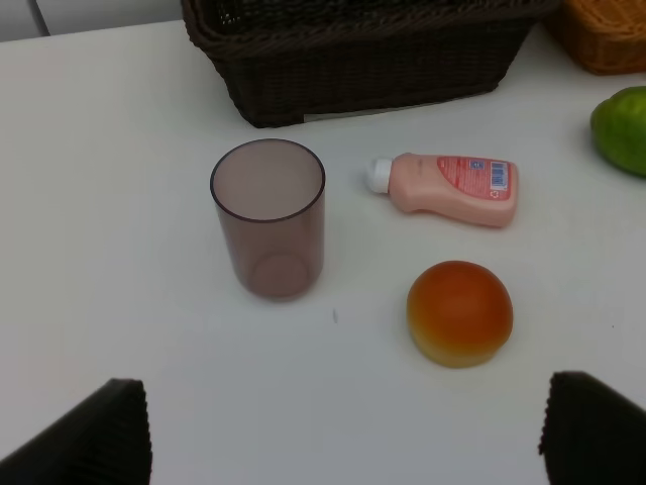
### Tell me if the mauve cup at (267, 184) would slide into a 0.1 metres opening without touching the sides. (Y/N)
Y.

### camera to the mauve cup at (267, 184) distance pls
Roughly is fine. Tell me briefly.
The depth of the mauve cup at (267, 184) is 0.39 metres.

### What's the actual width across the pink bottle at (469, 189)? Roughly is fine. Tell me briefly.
Measured across, the pink bottle at (469, 189) comes to 0.04 metres.

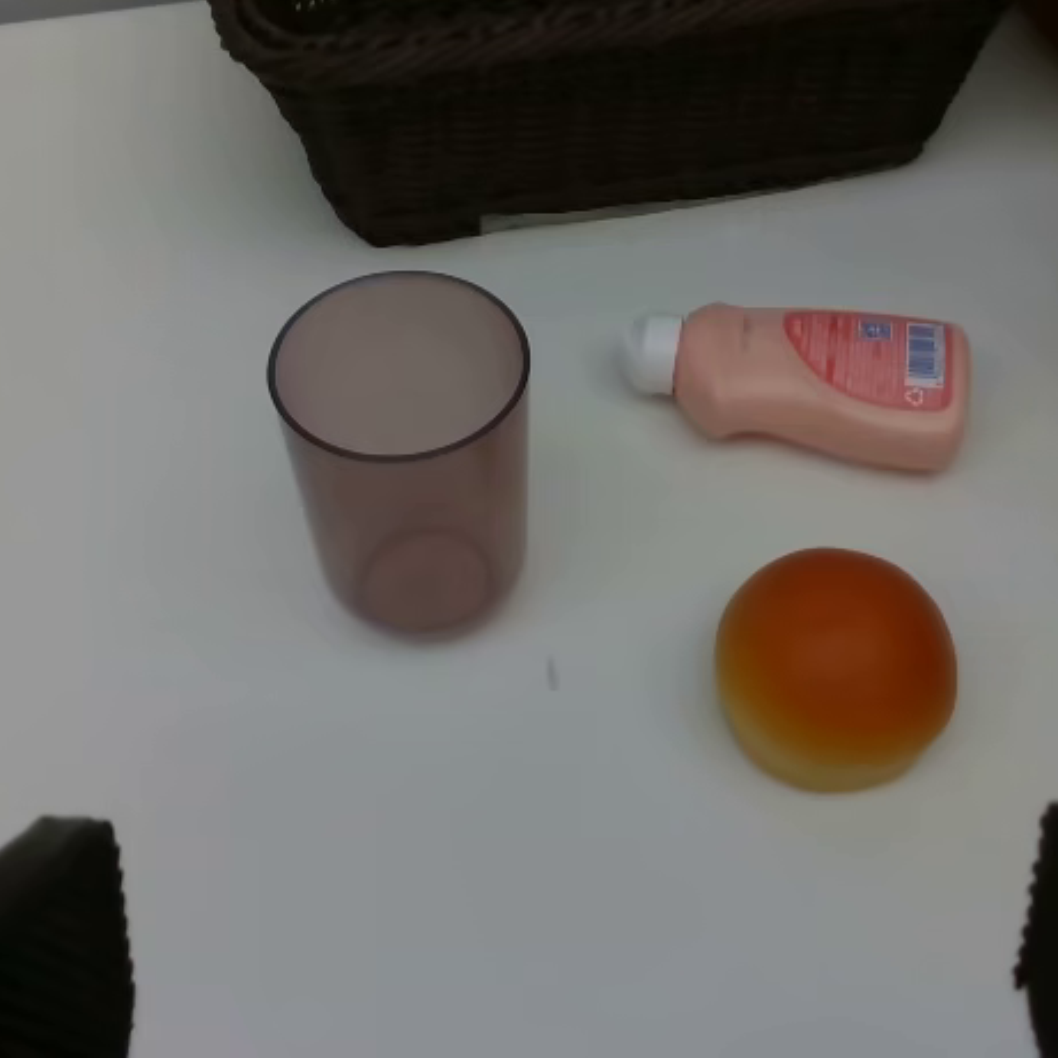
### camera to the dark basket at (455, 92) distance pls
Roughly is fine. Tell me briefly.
The depth of the dark basket at (455, 92) is 0.46 metres.

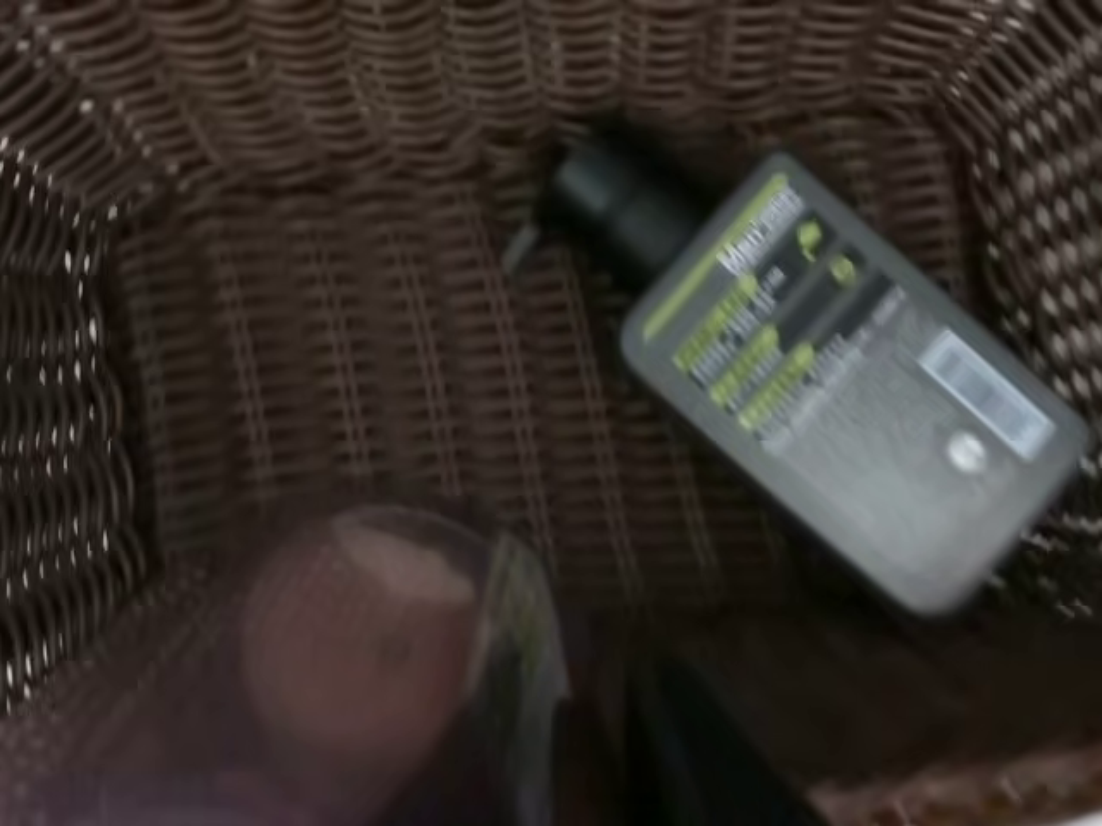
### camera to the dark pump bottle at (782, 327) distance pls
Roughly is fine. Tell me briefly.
The depth of the dark pump bottle at (782, 327) is 0.23 metres.

